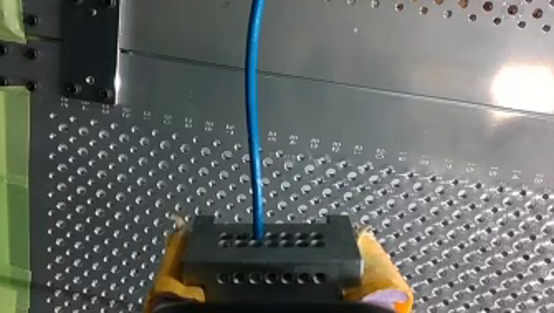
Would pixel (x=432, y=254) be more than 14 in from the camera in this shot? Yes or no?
yes
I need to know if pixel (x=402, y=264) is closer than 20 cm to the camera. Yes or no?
no
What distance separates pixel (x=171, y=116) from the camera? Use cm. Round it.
roughly 47 cm
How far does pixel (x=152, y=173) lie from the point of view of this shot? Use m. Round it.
roughly 0.48 m
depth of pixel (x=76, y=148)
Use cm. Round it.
roughly 48 cm
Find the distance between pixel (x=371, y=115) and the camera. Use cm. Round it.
roughly 45 cm
